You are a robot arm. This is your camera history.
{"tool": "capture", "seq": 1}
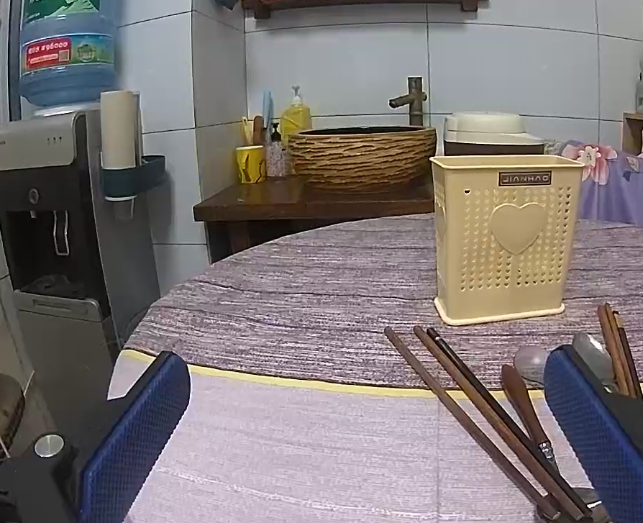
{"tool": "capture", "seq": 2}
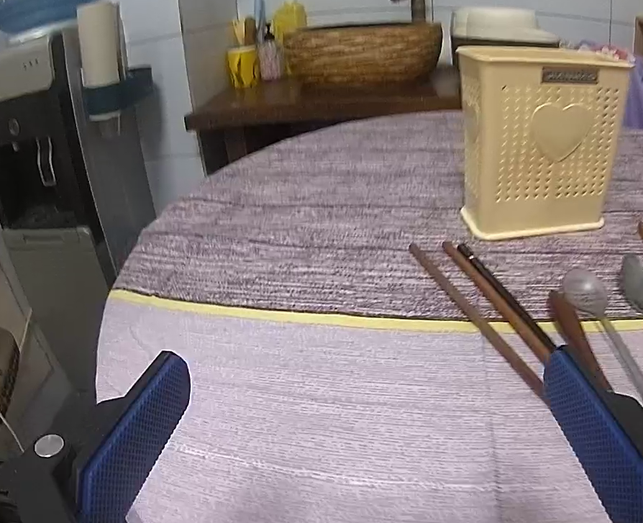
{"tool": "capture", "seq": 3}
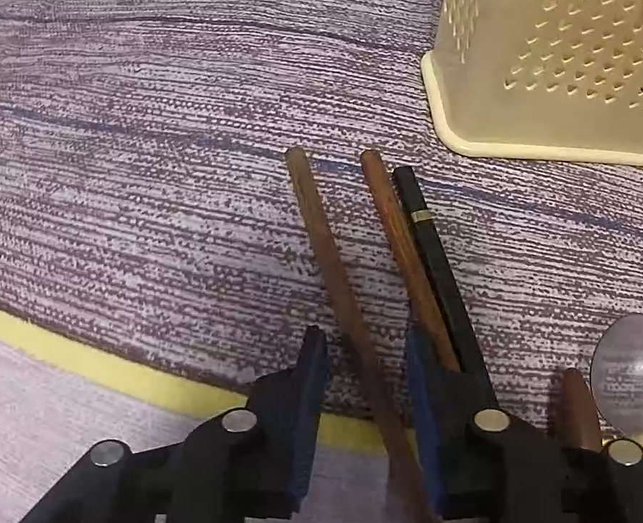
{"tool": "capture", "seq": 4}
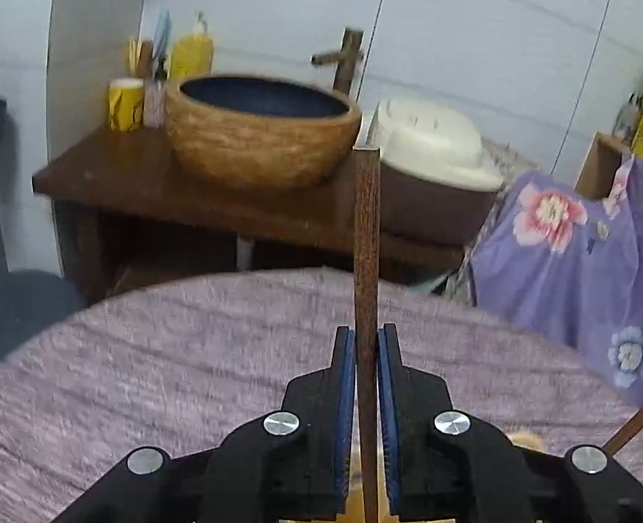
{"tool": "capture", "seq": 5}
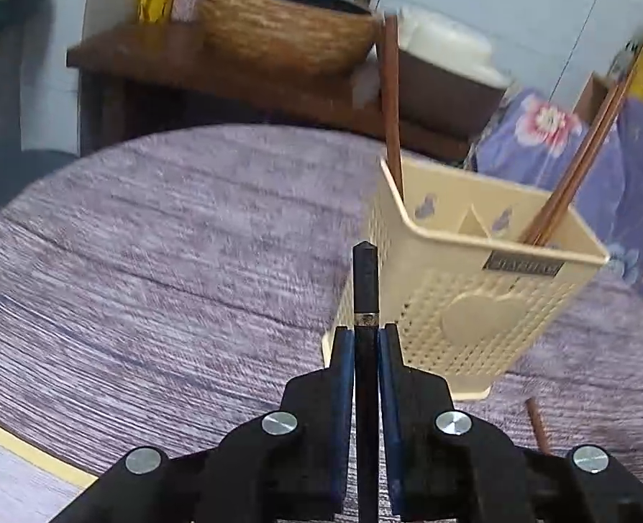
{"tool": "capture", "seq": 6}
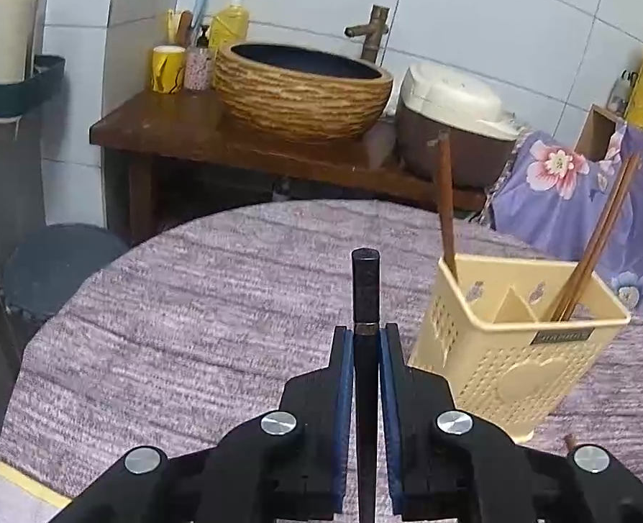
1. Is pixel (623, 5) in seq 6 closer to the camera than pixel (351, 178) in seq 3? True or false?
False.
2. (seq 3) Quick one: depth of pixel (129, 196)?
Roughly 15.4 cm.
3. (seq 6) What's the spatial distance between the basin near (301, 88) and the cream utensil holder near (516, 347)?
Roughly 63.1 cm.
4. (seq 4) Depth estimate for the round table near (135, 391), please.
Roughly 37.9 cm.
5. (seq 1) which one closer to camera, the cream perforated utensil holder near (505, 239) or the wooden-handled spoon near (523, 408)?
The wooden-handled spoon.
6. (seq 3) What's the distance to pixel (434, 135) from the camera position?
Roughly 16.9 cm.
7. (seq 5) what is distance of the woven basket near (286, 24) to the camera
Roughly 67.9 cm.
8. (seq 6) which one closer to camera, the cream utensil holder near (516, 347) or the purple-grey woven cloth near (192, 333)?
The cream utensil holder.
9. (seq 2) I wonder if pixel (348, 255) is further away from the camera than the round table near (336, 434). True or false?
True.
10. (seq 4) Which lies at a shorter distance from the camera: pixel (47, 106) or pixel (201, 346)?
Pixel (201, 346).
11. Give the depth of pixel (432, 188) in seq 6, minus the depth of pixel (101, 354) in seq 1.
-14.5 cm.
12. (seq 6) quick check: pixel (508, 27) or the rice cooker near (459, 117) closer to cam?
The rice cooker near (459, 117).
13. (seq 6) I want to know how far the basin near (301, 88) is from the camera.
Roughly 74.4 cm.
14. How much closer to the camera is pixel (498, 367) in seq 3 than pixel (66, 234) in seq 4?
71.2 cm.
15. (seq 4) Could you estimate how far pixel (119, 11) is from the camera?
Roughly 82.3 cm.
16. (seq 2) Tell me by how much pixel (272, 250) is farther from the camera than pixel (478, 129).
Roughly 7.0 cm.
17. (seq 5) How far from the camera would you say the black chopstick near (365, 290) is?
Roughly 12.9 cm.
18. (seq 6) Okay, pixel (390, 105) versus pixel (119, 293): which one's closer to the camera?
Pixel (119, 293).
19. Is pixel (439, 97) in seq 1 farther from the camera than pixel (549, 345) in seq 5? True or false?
True.
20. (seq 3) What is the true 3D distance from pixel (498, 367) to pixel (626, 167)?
Roughly 11.9 cm.
